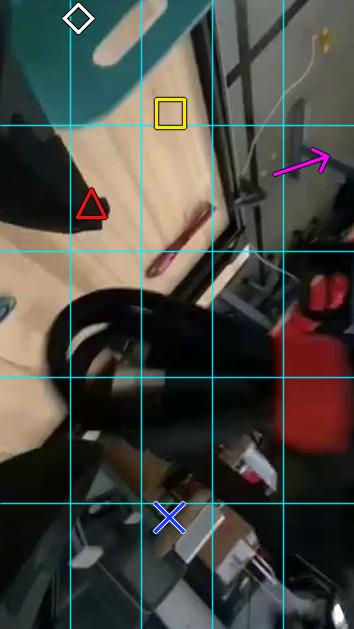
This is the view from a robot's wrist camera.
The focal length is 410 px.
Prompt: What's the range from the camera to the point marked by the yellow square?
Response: 44.8 cm

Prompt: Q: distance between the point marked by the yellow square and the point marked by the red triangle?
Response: 40.7 cm

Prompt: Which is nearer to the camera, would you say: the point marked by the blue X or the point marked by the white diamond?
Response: The point marked by the white diamond

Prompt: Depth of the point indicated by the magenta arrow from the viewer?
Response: 292.6 cm

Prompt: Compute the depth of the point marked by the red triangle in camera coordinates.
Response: 9.3 cm

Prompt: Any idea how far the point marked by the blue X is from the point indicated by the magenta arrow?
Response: 258.1 cm

